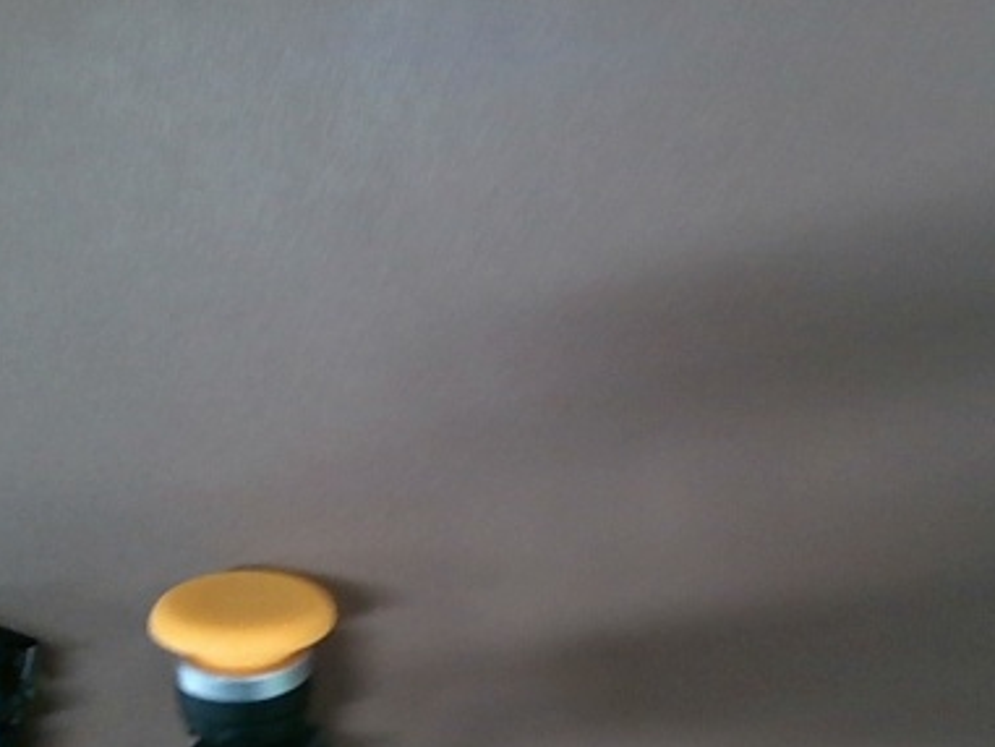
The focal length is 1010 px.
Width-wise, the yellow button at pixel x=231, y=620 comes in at 4 cm.
